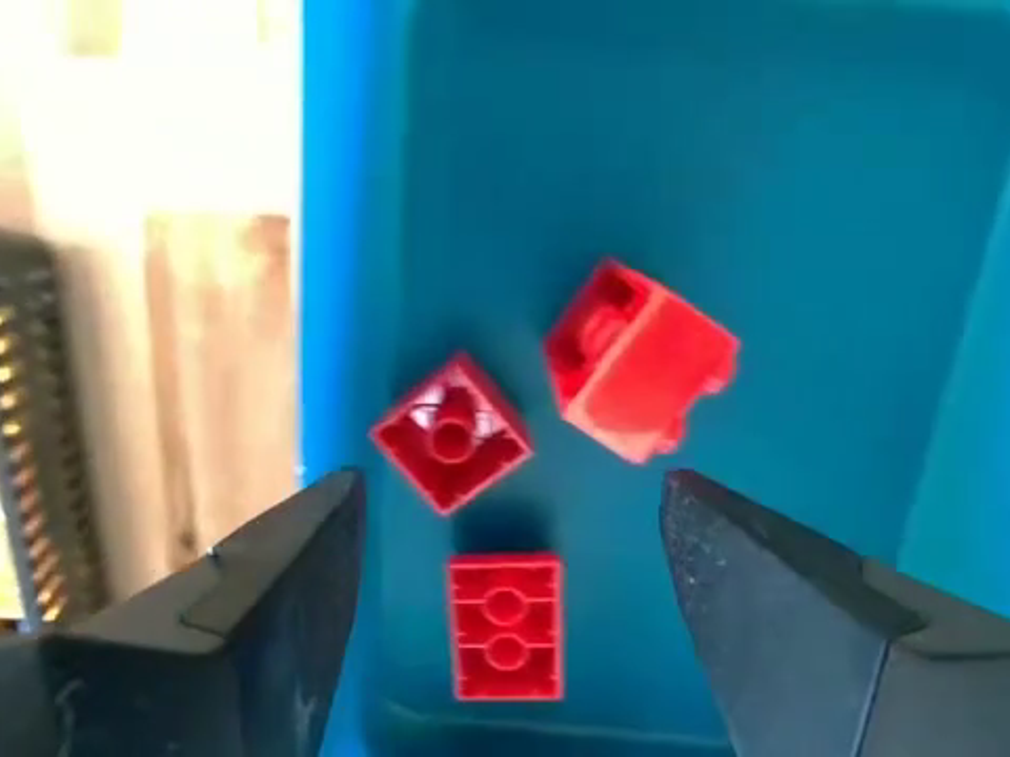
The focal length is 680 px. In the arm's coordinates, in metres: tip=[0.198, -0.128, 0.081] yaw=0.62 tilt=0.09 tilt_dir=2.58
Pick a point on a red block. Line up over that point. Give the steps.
Red block: at (638, 354)
Spot straight below the gripper: (510, 364)
Gap right in the picture ≈ 0.023 m
Gap up in the picture ≈ 0.018 m
Picture right, in the arm's axes = (cos(yaw), sin(yaw)) = (cos(0.62), sin(0.62)) = (0.814, 0.581)
Picture up, in the arm's axes = (-sin(yaw), cos(yaw)) = (-0.581, 0.814)
Move = gap right × picture right + gap up × picture up = 0.023 × (0.814, 0.581) + 0.018 × (-0.581, 0.814) = (0.008, 0.028) m
New position = tip + move = (0.198, -0.128) + (0.008, 0.028) = (0.206, -0.100) m
Length of the move = √(0.008² + 0.028²) = 0.029 m
Lined up already (within 0.02 m)? 0.029 ≥ 0.02, so no
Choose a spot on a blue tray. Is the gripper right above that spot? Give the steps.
Blue tray: at (844, 160)
Spot straight below the gripper: (510, 364)
Gap right in the picture ≈ 0.091 m
Gap up in the picture ≈ 0.058 m
Picture right, in the arm's axes = (cos(yaw), sin(yaw)) = (cos(0.62), sin(0.62)) = (0.814, 0.581)
Picture up, in the arm's axes = (-sin(yaw), cos(yaw)) = (-0.581, 0.814)
Move = gap right × picture right + gap up × picture up = 0.091 × (0.814, 0.581) + 0.058 × (-0.581, 0.814) = (0.040, 0.100) m
New position = tip + move = (0.198, -0.128) + (0.040, 0.100) = (0.238, -0.028) m
Length of the move = √(0.040² + 0.100²) = 0.108 m
Lined up (within 0.02 m)? 0.108 ≥ 0.02, so no
